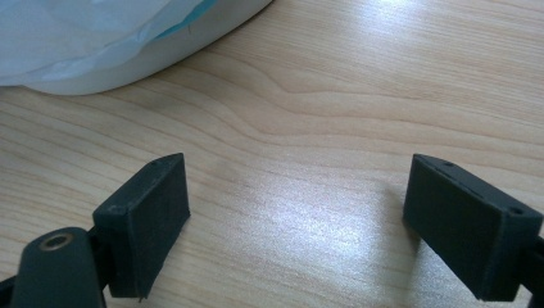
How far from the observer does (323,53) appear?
0.14 m

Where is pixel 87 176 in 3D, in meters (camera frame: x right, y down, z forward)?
(-0.073, 0.009, 0.110)

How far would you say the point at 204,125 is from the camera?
0.399 feet

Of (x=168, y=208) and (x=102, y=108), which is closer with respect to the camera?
(x=168, y=208)

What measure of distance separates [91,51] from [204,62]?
0.161 feet

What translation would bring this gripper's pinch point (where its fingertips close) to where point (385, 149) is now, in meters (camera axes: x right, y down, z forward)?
(0.039, -0.008, 0.004)

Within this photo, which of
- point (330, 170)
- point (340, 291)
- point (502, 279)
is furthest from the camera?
point (330, 170)

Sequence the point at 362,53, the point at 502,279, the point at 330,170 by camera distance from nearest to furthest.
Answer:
the point at 502,279 < the point at 330,170 < the point at 362,53

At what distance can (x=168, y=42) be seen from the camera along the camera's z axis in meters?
0.12

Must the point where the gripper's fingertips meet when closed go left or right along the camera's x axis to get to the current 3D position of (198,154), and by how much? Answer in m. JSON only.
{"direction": "left", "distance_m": 0.039}

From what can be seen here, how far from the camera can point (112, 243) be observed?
2.42 inches

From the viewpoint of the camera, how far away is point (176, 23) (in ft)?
0.36

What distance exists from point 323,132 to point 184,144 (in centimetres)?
5.9

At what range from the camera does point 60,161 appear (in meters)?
0.11

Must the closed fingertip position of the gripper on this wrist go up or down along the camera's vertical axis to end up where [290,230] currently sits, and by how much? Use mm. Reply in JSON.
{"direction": "down", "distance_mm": 21}

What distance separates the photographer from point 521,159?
11.5cm

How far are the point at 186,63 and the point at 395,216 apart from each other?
4.60 inches

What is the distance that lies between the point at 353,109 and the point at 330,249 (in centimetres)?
6.3

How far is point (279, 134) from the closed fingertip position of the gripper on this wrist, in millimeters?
17

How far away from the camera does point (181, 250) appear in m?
0.10

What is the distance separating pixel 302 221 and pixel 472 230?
0.171 feet

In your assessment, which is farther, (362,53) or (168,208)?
(362,53)

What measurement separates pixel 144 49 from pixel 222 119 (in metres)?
0.04

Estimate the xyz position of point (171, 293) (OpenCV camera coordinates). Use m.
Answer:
(-0.033, 0.046, 0.091)

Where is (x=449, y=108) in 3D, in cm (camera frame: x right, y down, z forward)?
(8.1, -2.1, 12.6)

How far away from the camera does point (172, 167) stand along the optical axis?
0.257 feet

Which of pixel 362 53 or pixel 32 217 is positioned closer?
pixel 32 217
